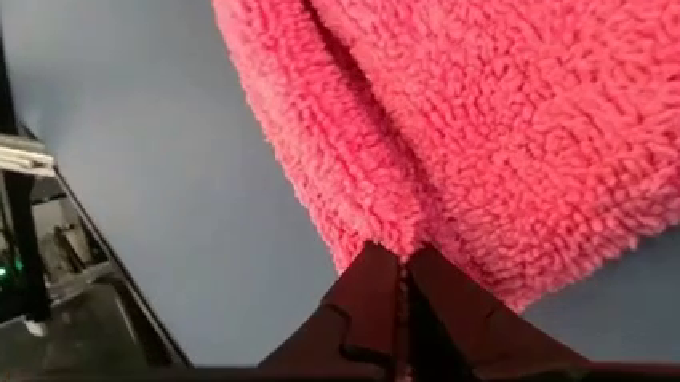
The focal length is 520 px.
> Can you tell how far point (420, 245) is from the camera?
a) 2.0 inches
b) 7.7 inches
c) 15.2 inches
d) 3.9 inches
d
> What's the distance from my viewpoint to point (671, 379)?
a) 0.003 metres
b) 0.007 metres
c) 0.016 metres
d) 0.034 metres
d
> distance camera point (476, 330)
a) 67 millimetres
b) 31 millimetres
a
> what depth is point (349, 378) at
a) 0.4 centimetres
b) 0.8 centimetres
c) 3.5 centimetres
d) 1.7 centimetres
c
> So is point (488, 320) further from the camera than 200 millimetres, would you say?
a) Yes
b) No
b
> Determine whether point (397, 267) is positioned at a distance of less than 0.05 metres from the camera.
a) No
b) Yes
a
